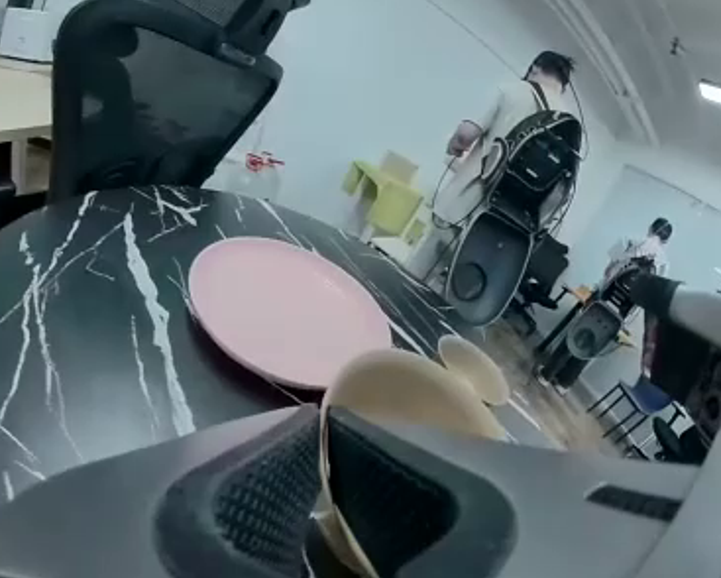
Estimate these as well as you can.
What depth would a depth sensor at the camera report for the point at (177, 400)? I need it in centimeters. Just the number.

20.1

depth check: the point at (315, 260) vs the point at (299, 101), which is farther

point at (299, 101)

I'd like to know how much farther the point at (539, 405) is than the point at (144, 404) from where the camera is. I need it in centimeters. Just the number.

191.5

Can you tell me whether the point at (547, 335) or the point at (140, 264) is closer to the camera?

point at (140, 264)

